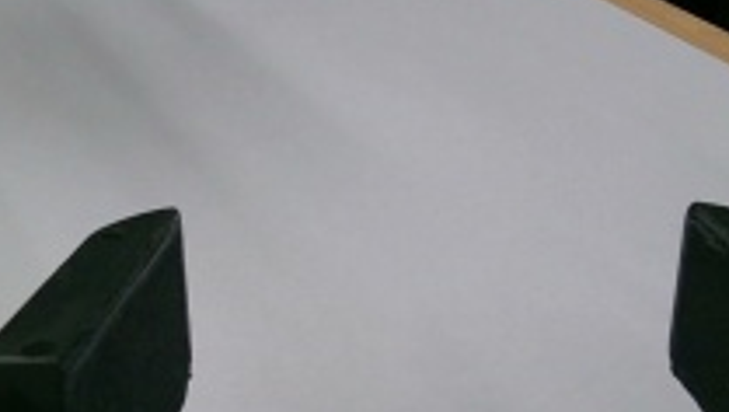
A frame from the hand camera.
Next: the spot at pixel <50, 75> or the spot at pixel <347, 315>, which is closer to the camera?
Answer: spot at pixel <347, 315>
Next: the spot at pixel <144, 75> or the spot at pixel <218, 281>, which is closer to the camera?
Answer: spot at pixel <218, 281>
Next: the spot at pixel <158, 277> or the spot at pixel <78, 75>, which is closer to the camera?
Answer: spot at pixel <158, 277>
